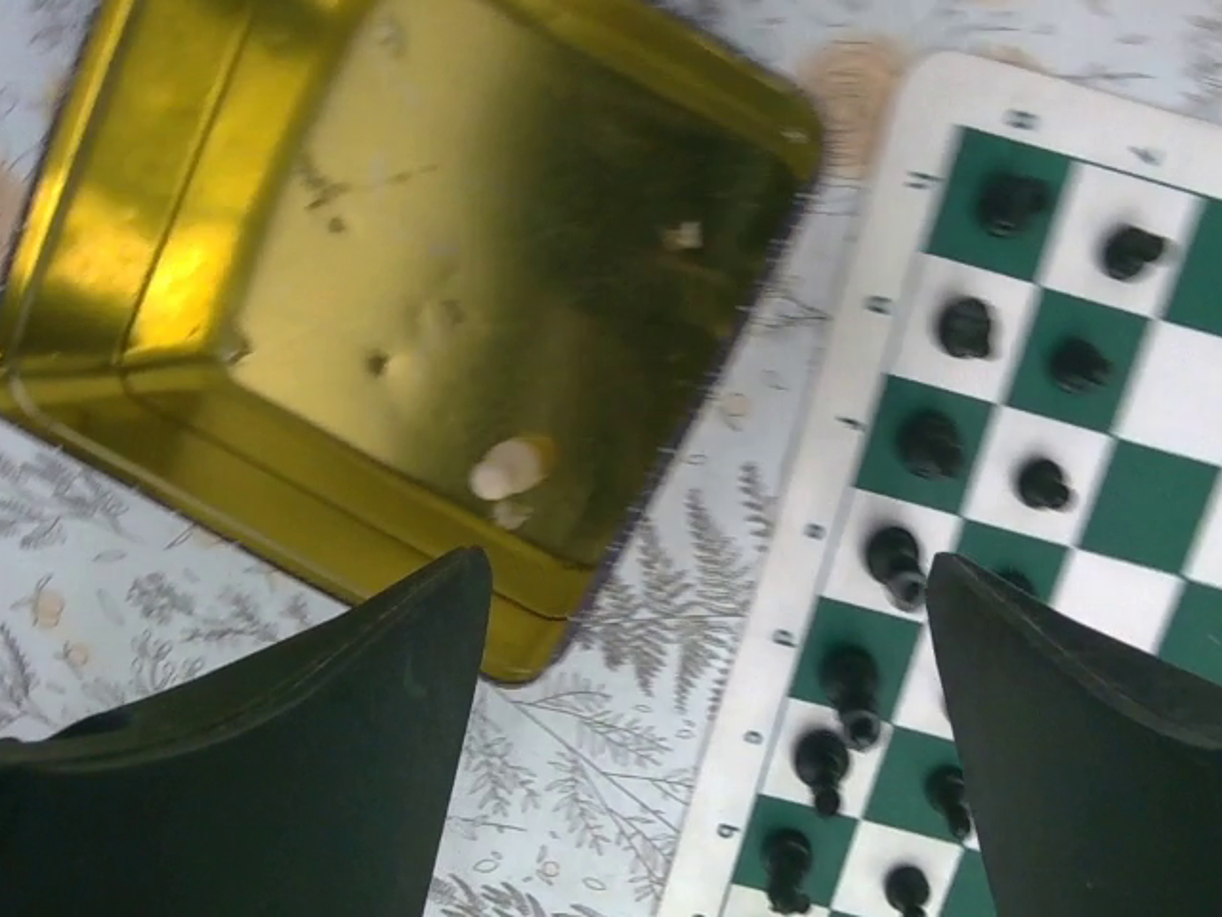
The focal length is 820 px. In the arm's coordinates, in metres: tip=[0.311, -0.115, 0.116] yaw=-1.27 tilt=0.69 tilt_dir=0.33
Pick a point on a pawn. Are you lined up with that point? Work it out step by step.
Pawn: pixel (818, 749)
Spot straight below the gripper: (726, 460)
Offset right in the picture ≈ 0.030 m
Offset up in the picture ≈ -0.095 m
Picture right, in the arm's axes = (cos(yaw), sin(yaw)) = (cos(-1.27), sin(-1.27)) = (0.296, -0.955)
Picture up, in the arm's axes = (-sin(yaw), cos(yaw)) = (0.955, 0.296)
Move = offset right × picture right + offset up × picture up = 0.030 × (0.296, -0.955) + (-0.095) × (0.955, 0.296) = (-0.082, -0.057) m
Goal = tip + move = (0.311, -0.115) + (-0.082, -0.057) = (0.229, -0.172) m
Distance to move = √((-0.082)² + (-0.057)²) = 0.100 m
Lined up (within 0.02 m)? 0.100 ≥ 0.02, so no
